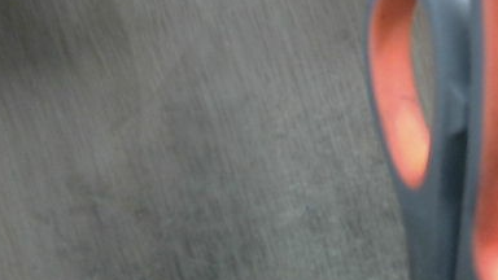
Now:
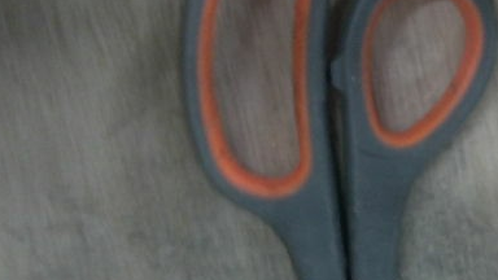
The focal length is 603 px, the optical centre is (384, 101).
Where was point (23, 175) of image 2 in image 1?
[45, 169]
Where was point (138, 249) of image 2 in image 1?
[143, 223]
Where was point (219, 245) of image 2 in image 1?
[210, 215]
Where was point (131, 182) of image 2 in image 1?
[133, 168]
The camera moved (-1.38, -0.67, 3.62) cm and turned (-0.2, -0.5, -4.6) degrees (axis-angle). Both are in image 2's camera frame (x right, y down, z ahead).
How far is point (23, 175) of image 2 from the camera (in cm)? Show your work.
Match in image 1: (45, 169)
Lens distortion: small
Without the rotation = (45, 169) rotated by (0.2, 0.5, 4.6) degrees = (48, 139)
Parallax in y = 139 - 175 = -36 px
Pixels from centre = 139 - 101 = 38 px
Depth = (focal length * move down - pixels from centre * move ahead) / parallax = (603 * (-0.67) - 38 * 3.62) / (-36) = (-404.01 - 137.56) / (-36) = -541.57 / (-36) = 15.0 cm
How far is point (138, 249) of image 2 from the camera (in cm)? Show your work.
Match in image 1: (143, 223)
Lens distortion: small
Without the rotation = (143, 223) rotated by (0.2, 0.5, 4.6) degrees = (140, 201)
Parallax in y = 201 - 249 = -48 px
Pixels from centre = 201 - 101 = 100 px
Depth = (focal length * move down - pixels from centre * move ahead) / parallax = (603 * (-0.67) - 100 * 3.62) / (-48) = (-404.01 - 362) / (-48) = -766.01 / (-48) = 16.0 cm
